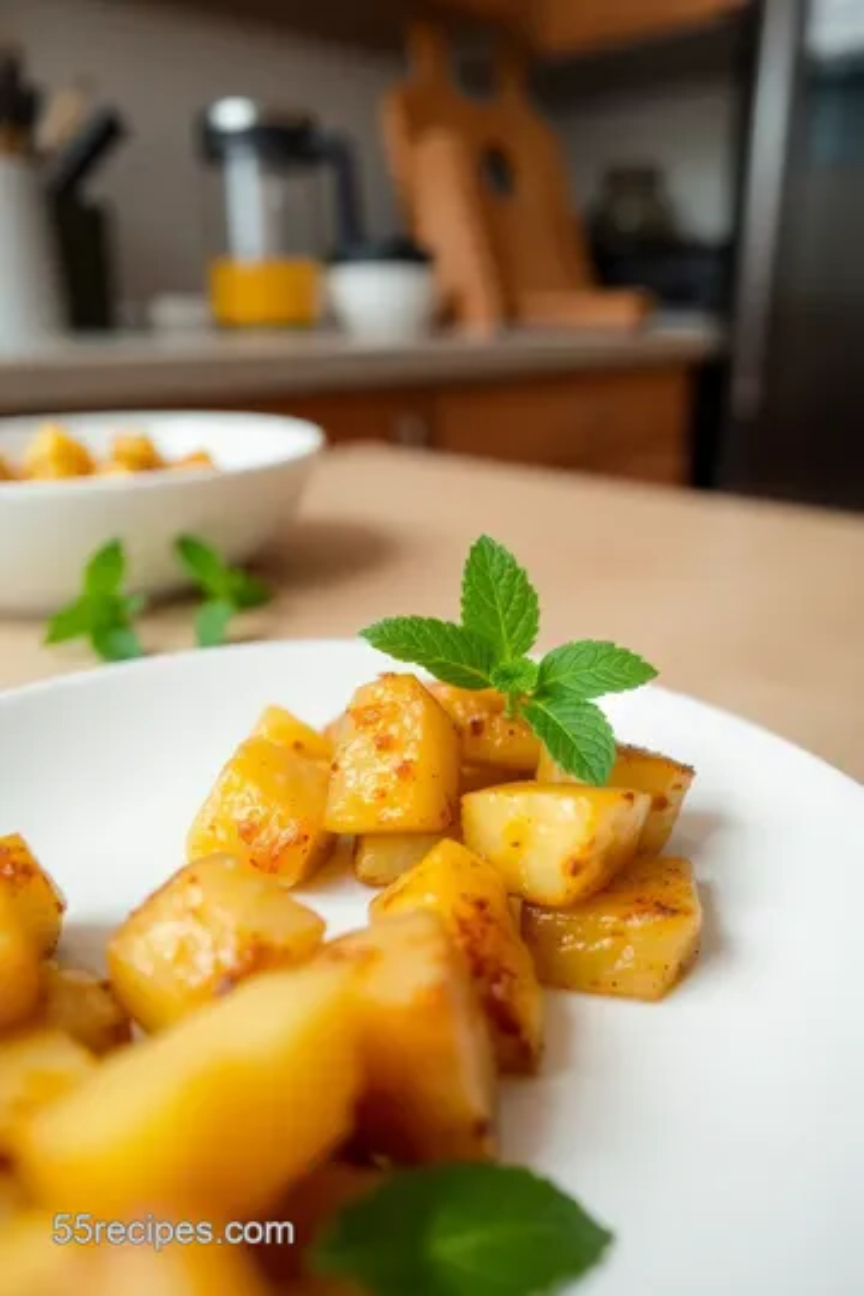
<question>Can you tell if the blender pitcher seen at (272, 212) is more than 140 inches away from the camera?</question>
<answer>no</answer>
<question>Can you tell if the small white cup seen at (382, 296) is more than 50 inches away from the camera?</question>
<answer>yes</answer>
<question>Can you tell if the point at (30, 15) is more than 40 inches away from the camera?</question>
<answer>yes</answer>
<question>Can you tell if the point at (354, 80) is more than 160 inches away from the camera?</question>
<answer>no</answer>
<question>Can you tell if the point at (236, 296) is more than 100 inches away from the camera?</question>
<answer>no</answer>
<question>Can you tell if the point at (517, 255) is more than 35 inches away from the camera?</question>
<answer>yes</answer>
